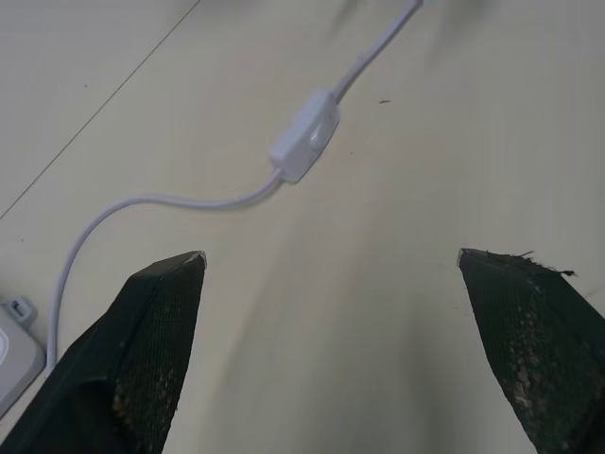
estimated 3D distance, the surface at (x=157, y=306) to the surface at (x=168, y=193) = 19 centimeters
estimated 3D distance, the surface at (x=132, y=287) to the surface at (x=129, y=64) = 34 centimeters
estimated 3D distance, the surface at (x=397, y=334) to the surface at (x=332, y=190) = 9 centimeters
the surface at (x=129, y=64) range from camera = 34 centimeters
